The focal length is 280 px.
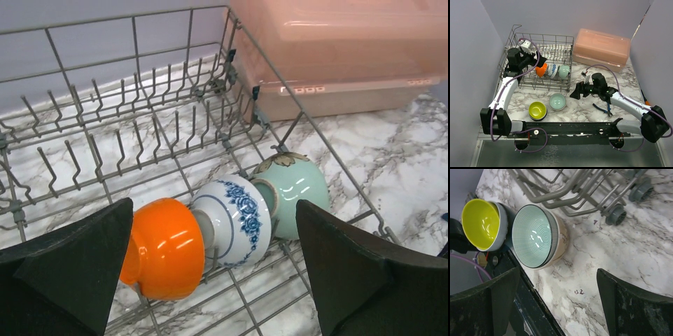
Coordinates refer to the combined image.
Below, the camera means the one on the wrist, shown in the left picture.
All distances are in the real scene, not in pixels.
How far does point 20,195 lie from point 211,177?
284 millimetres

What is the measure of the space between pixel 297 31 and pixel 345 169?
194 mm

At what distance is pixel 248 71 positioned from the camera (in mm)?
442

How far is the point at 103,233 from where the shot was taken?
0.114m

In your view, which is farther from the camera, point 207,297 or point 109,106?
point 109,106

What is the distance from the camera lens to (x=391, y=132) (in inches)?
23.50

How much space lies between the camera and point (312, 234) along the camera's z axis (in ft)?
0.402

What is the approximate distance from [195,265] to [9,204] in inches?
11.81

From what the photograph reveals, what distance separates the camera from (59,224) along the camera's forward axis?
385 mm

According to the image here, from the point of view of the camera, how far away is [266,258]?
1.362 ft

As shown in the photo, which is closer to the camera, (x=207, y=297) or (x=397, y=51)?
(x=207, y=297)

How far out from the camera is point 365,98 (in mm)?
532

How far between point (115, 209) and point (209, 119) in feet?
1.342

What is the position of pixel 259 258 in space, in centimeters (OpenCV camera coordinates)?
(3.9, 10.2, 32.0)

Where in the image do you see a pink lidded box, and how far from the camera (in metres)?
(329, 56), 0.407 metres

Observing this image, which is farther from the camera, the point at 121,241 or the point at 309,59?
the point at 309,59

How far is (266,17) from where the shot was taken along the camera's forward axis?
14.91 inches

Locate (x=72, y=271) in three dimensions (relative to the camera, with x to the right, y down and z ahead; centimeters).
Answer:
(-5.2, 3.4, 9.1)
